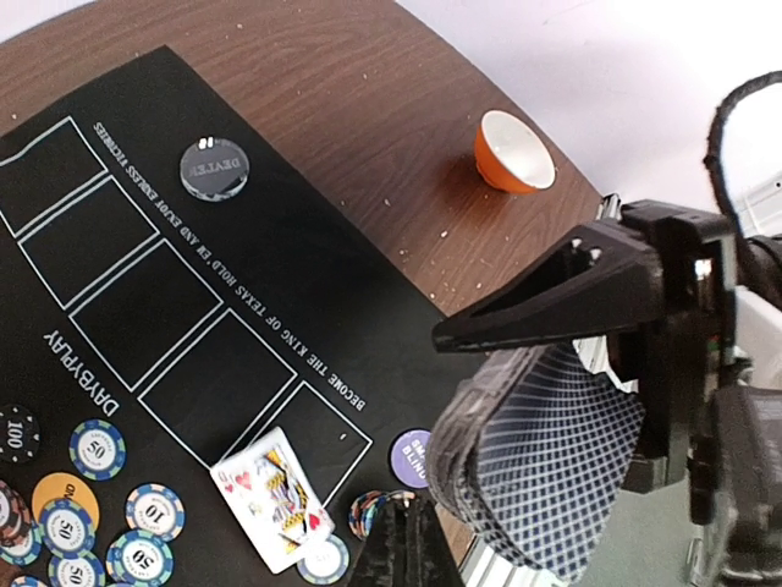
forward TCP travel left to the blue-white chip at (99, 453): 80 mm
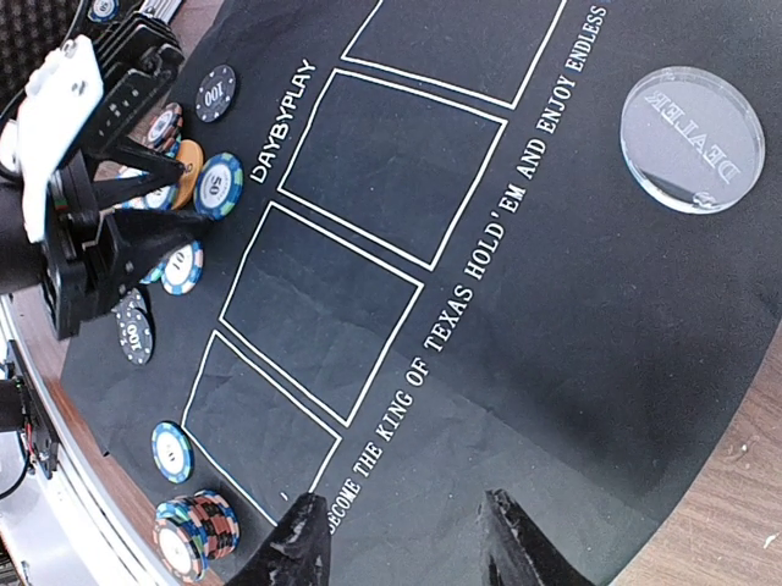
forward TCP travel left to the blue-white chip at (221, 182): 161 mm
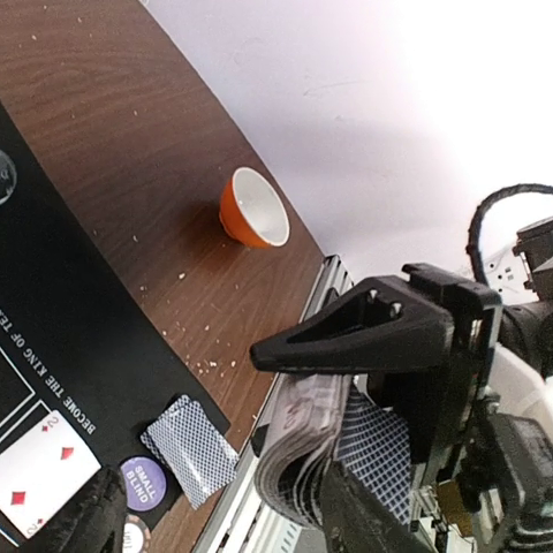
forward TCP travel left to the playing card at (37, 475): 94 mm
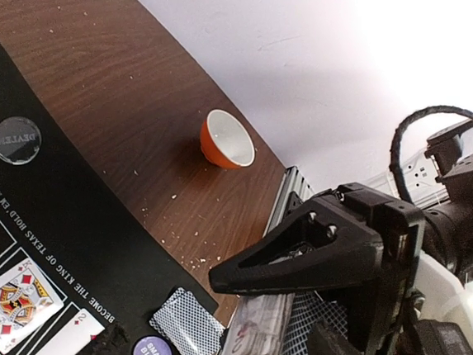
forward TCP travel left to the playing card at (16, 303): 77 mm
